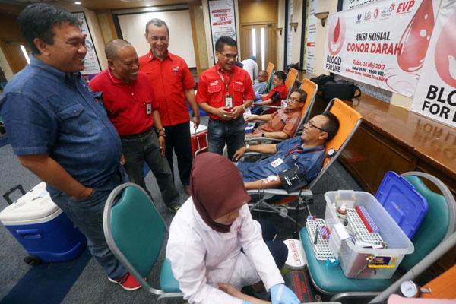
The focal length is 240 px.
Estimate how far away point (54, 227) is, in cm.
212.8
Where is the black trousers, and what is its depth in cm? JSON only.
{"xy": [180, 150], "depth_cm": 289.2}
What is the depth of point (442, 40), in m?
2.28
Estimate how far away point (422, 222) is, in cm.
149.6
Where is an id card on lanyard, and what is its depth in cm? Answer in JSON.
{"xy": [227, 95], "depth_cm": 280.1}
